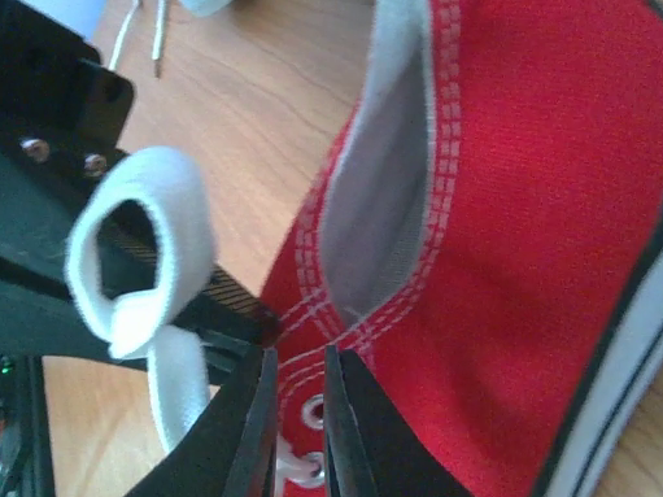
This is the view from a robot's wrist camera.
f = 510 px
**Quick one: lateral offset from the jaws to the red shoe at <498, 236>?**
Around 3.7 cm to the right.

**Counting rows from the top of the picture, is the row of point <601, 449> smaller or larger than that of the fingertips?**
The row number is larger for point <601, 449>.

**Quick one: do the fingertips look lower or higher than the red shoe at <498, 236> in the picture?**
The fingertips are lower in the picture.

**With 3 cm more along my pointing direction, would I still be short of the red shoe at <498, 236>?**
no

